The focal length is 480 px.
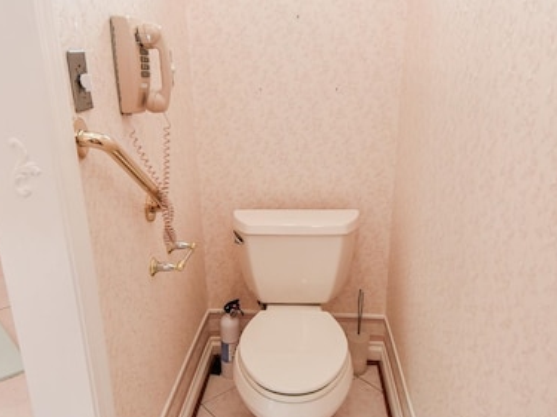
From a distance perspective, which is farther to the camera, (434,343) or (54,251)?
(434,343)

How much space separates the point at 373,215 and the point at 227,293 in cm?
75

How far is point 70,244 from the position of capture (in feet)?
2.90

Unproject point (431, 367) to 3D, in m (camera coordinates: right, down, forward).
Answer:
(0.44, 0.46, 1.35)

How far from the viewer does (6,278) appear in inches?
36.2

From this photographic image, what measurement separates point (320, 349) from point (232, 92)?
3.39ft

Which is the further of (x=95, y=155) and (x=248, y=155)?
(x=248, y=155)

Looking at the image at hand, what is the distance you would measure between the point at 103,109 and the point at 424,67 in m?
0.97

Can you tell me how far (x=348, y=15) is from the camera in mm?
1796

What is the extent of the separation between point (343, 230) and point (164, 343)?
0.74 m

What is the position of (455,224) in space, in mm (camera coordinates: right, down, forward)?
(434, 41, 1161)

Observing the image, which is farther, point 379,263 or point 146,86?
point 379,263

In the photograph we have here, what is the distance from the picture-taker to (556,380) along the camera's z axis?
2.19 feet

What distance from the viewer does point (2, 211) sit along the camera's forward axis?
879 mm

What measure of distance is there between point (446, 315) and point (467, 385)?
0.21m

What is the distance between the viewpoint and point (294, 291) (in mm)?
1864

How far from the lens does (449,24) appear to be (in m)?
1.26

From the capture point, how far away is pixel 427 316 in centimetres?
141

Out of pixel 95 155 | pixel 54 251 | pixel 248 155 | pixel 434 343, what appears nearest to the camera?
pixel 54 251

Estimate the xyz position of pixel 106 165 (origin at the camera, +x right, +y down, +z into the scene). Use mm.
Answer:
(-389, -96, 1096)

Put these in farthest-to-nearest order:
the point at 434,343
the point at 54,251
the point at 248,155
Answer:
the point at 248,155 → the point at 434,343 → the point at 54,251

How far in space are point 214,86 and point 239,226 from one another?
0.56 meters

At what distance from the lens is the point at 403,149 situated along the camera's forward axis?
1.80m
